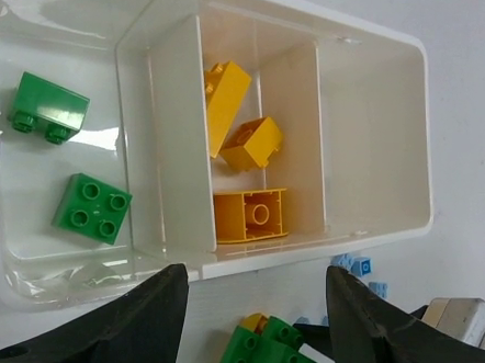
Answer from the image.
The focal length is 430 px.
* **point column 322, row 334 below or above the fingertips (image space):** below
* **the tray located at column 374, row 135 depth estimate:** 35 cm
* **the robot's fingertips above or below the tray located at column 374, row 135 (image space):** below
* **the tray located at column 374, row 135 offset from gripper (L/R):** right by 8 cm
